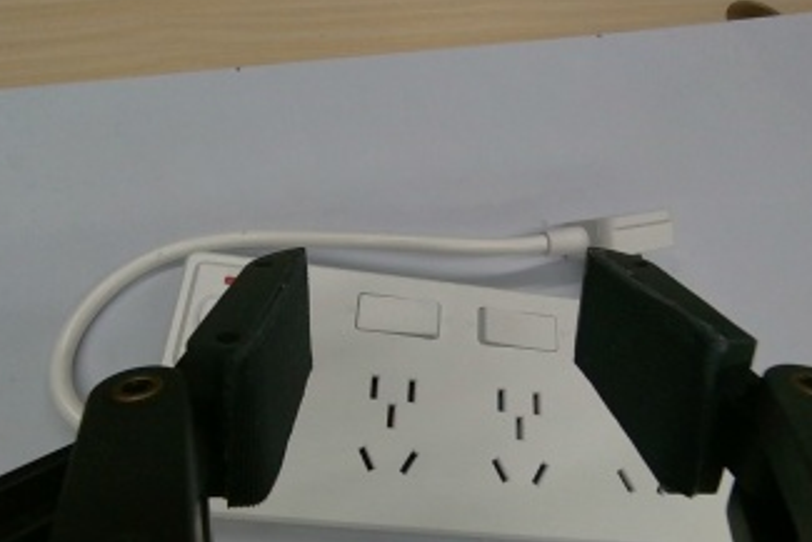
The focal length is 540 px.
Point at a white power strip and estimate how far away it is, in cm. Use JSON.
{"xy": [458, 440], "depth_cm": 17.9}
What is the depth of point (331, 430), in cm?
17.4
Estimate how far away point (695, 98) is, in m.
0.297
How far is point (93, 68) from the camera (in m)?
0.268
